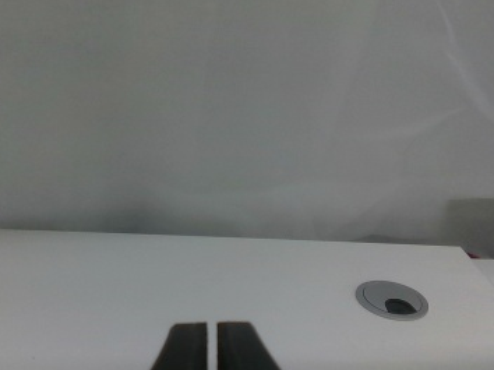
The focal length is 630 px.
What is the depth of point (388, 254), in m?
0.60
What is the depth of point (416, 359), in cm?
45.0
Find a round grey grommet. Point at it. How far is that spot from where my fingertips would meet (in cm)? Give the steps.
Where the fingertips would meet: pixel (226, 368), depth ~ 11.9 cm
Round grey grommet: pixel (391, 299), depth ~ 52.3 cm
Forward = object depth - fingertip depth = 52.3 - 11.9 = 40.4 cm
Right of the fingertips ~ 15.8 cm
Down from the fingertips ~ 5.1 cm
Straight-line distance = sqrt(forward**2 + right**2 + down**2) = sqrt(40.4**2 + 15.8**2 + 5.1**2) = 43.7 cm
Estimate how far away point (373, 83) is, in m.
0.59
